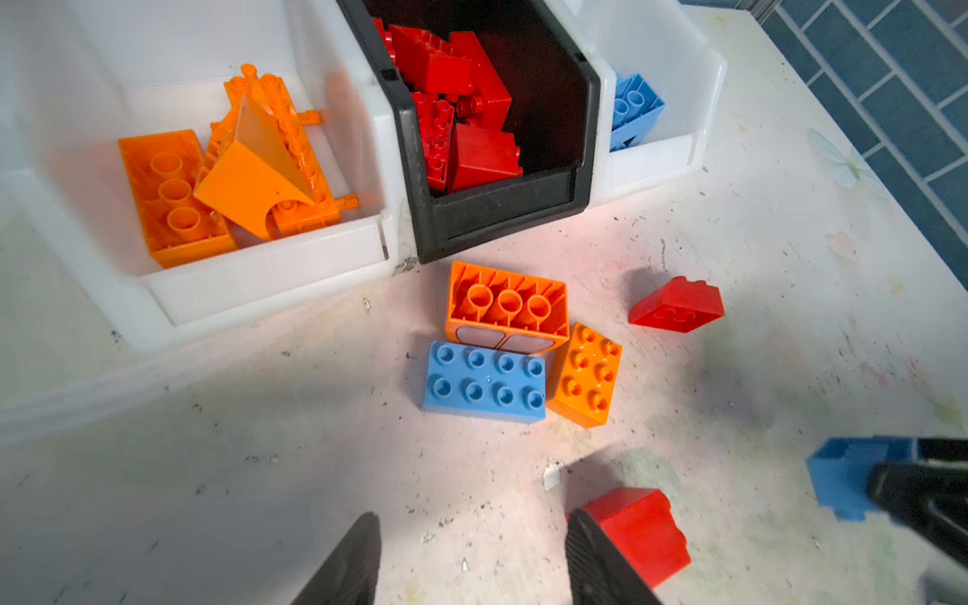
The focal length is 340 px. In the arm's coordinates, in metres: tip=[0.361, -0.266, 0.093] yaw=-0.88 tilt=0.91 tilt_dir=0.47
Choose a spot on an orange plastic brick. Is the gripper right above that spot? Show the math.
Orange plastic brick: pixel (505, 309)
Where the gripper would land: (428, 501)
Error right in the image ≈ 0.028 m
Error up in the image ≈ 0.083 m
Image right, in the arm's axes = (cos(yaw), sin(yaw)) = (cos(-0.88), sin(-0.88)) = (0.637, -0.771)
Image up, in the arm's axes = (-sin(yaw), cos(yaw)) = (0.771, 0.637)
Move = error right × image right + error up × image up = 0.028 × (0.637, -0.771) + 0.083 × (0.771, 0.637) = (0.082, 0.031) m
Target = tip + move = (0.361, -0.266) + (0.082, 0.031) = (0.443, -0.235) m
Length of the move = √(0.082² + 0.031²) = 0.088 m
Lined up (within 0.02 m)? 0.088 ≥ 0.02, so no
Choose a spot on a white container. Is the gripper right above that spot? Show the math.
White container: pixel (112, 70)
Where the gripper would land: (428, 501)
Error right in the image ≈ -0.188 m
Error up in the image ≈ 0.204 m
Image right, in the arm's axes = (cos(yaw), sin(yaw)) = (cos(-0.88), sin(-0.88)) = (0.637, -0.771)
Image up, in the arm's axes = (-sin(yaw), cos(yaw)) = (0.771, 0.637)
Move = error right × image right + error up × image up = -0.188 × (0.637, -0.771) + 0.204 × (0.771, 0.637) = (0.038, 0.275) m
Target = tip + move = (0.361, -0.266) + (0.038, 0.275) = (0.399, 0.009) m
Length of the move = √(0.038² + 0.275²) = 0.278 m
Lined up (within 0.02 m)? 0.278 ≥ 0.02, so no
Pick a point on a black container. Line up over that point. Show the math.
Black container: pixel (549, 78)
Where the gripper would land: (428, 501)
Error right in the image ≈ 0.050 m
Error up in the image ≈ 0.216 m
Image right, in the arm's axes = (cos(yaw), sin(yaw)) = (cos(-0.88), sin(-0.88)) = (0.637, -0.771)
Image up, in the arm's axes = (-sin(yaw), cos(yaw)) = (0.771, 0.637)
Move = error right × image right + error up × image up = 0.050 × (0.637, -0.771) + 0.216 × (0.771, 0.637) = (0.198, 0.099) m
Target = tip + move = (0.361, -0.266) + (0.198, 0.099) = (0.559, -0.167) m
Length of the move = √(0.198² + 0.099²) = 0.221 m
Lined up before the move (within 0.02 m)? 0.221 ≥ 0.02, so no
